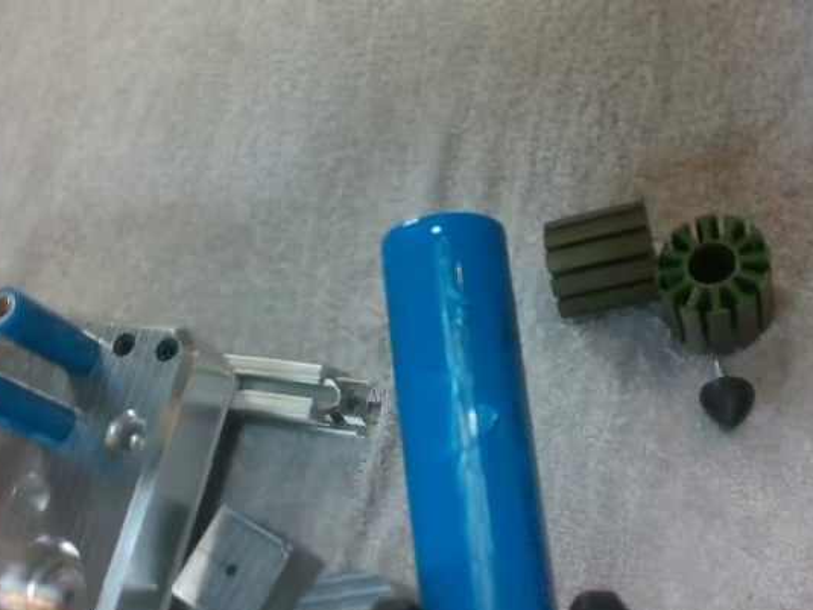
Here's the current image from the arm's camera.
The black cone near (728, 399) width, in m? About 0.019 metres across.
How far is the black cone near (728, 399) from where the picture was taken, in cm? Around 34.0 centimetres.
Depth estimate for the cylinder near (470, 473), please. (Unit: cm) Approximately 10.1 centimetres.
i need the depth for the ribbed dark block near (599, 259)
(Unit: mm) Around 359 millimetres.
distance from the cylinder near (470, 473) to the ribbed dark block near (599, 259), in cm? Straight line: 27.0 centimetres.
